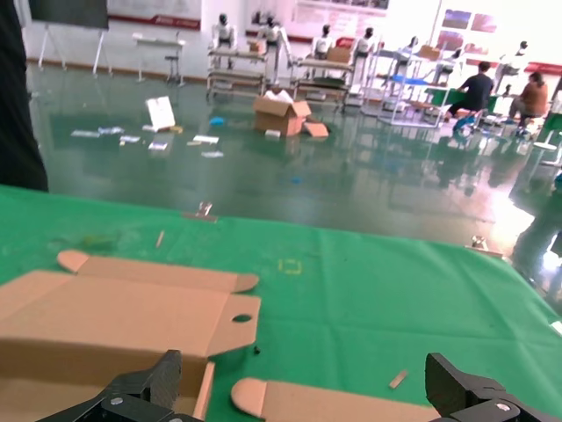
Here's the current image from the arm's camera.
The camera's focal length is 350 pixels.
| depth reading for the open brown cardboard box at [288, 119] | 412 cm |
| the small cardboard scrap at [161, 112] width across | 27 cm |
